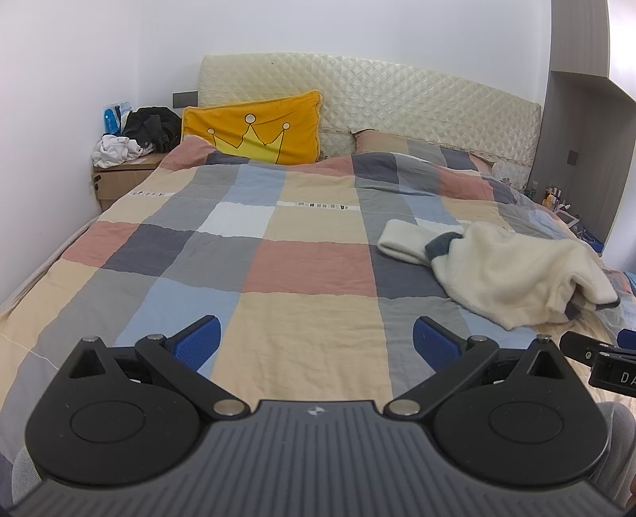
the bedside cabinet at (119, 175) z-depth:
110 centimetres
the yellow crown cushion at (254, 131) range from camera:
116 centimetres
front-most of the quilted headboard at (397, 103), the checked quilt at (278, 254):
the checked quilt
viewer distance to the surface at (235, 67):
117 centimetres
viewer distance to the surface at (230, 155):
106 centimetres
range the bedside cabinet at (119, 175) to the checked quilt at (278, 254):
101 centimetres
Euclidean distance the quilted headboard at (397, 103) to the surface at (538, 287):
106 centimetres
point-to-point distance the yellow crown cushion at (254, 131)–the surface at (489, 185):
99 centimetres
